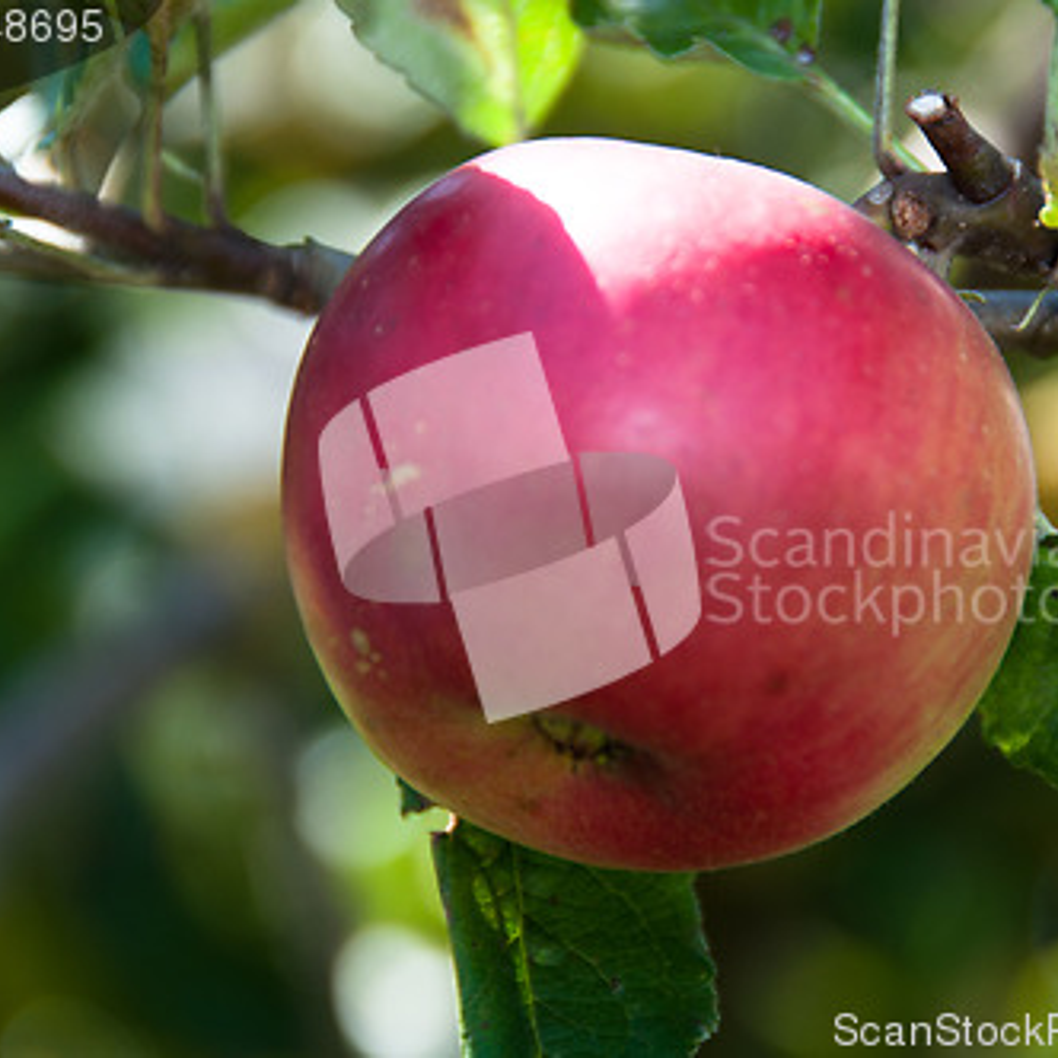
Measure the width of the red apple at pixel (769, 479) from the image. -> 73 millimeters wide.
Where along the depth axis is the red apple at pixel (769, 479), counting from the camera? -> About 265 millimeters.
